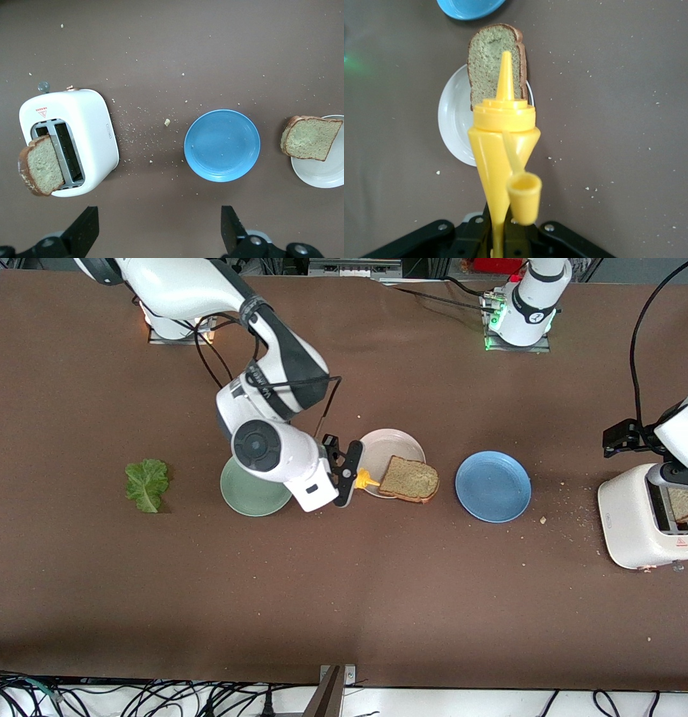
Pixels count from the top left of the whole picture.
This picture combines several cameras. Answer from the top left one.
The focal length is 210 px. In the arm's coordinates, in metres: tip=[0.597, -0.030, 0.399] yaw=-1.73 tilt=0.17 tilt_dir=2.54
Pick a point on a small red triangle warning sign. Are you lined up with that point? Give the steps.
Small red triangle warning sign: pixel (42, 114)
Where the gripper would land: (180, 118)
Gap right in the picture ≈ -0.265 m
Gap up in the picture ≈ 0.042 m
Picture right, in the arm's axes = (cos(yaw), sin(yaw)) = (cos(-1.73), sin(-1.73)) = (-0.159, -0.987)
Picture up, in the arm's axes = (-sin(yaw), cos(yaw)) = (0.987, -0.159)
Move = gap right × picture right + gap up × picture up = -0.265 × (-0.159, -0.987) + 0.042 × (0.987, -0.159) = (0.084, 0.255) m
New position = tip + move = (0.597, -0.030) + (0.084, 0.255) = (0.681, 0.225) m
Distance to move = √(0.084² + 0.255²) = 0.268 m
Lined up (within 0.02 m)? 0.268 ≥ 0.02, so no
